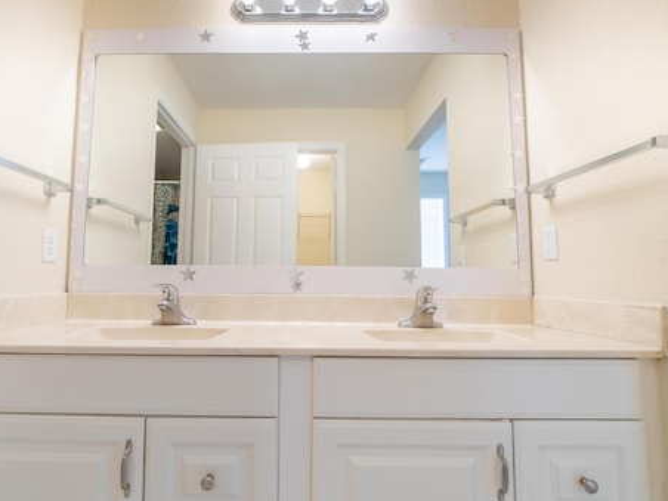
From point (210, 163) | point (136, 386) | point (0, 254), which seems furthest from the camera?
point (210, 163)

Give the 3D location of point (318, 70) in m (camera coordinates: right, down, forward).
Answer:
(-0.06, -0.65, 1.43)

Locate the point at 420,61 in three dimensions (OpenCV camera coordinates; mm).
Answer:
(302, -677, 1452)

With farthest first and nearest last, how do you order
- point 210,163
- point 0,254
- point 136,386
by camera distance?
point 210,163 > point 0,254 > point 136,386

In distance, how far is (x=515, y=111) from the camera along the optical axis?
146cm

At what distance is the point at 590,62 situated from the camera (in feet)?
3.61

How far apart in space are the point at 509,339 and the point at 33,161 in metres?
1.46

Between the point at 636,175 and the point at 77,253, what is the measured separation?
1.61 m

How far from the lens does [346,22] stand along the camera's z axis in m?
1.43

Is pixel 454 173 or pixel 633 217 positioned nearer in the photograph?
pixel 633 217

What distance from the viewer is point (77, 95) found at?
1.36m

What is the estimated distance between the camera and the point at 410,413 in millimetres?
883

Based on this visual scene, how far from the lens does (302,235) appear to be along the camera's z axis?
4.65 ft

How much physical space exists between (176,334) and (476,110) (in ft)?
4.19

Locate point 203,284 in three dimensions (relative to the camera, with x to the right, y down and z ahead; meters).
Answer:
(-0.45, 0.12, 1.35)

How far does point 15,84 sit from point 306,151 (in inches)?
34.8

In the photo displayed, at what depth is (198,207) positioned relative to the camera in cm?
140

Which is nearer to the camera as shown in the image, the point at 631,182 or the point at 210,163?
the point at 631,182

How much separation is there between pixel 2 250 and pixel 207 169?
66cm

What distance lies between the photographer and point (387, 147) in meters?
1.47

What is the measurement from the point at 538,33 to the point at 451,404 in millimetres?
1218

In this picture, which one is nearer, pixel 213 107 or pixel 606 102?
pixel 606 102

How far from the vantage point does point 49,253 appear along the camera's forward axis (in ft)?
3.95
